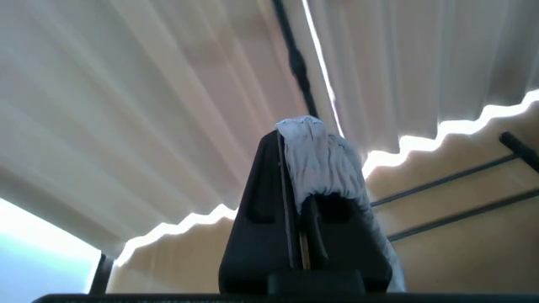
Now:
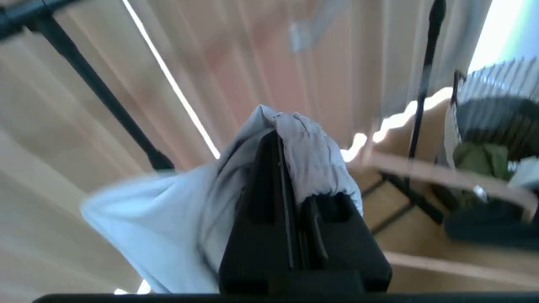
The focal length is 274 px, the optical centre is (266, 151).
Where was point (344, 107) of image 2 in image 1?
[482, 61]
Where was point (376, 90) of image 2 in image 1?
[533, 44]
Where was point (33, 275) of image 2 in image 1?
[169, 172]
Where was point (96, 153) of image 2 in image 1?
[231, 73]
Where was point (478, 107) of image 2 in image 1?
out of view
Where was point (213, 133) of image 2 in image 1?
[333, 69]
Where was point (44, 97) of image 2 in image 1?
[205, 14]
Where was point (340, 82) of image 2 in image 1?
[485, 29]
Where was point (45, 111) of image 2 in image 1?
[203, 27]
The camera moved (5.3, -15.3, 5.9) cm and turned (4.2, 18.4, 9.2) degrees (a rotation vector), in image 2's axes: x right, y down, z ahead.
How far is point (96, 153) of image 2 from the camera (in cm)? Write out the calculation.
Match in image 1: (231, 73)
Lens distortion: small
Without the rotation = (231, 73) rotated by (-4.2, -18.4, -9.2) degrees = (124, 102)
Shift in y = 102 - 153 = -51 px
Pixels from centre = 102 - 151 = -49 px
Depth = (focal length * move down - pixels from centre * move ahead) / shift = (274 * (-15.3) - (-49) * 5.9) / (-51) = (-4192.2 - (-289.1)) / (-51) = -3903.1 / (-51) = 76.5 cm
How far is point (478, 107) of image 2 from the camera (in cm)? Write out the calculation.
Match in image 1: out of view, so can't triangulate
Estimated depth ≈ 103.3 cm
